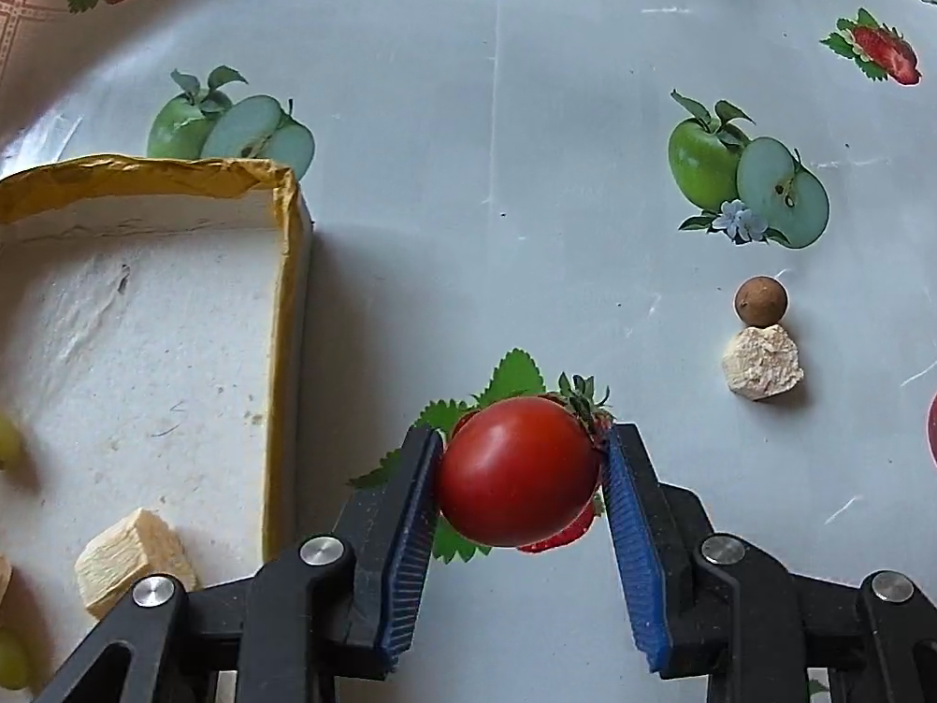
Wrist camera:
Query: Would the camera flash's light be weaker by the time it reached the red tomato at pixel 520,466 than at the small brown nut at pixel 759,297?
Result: no
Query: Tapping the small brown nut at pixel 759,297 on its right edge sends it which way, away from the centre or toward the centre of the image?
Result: toward the centre
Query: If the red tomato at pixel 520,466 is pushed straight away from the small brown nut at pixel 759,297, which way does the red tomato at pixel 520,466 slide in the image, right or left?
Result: left
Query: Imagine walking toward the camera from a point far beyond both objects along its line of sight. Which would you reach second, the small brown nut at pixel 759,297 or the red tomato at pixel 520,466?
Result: the red tomato
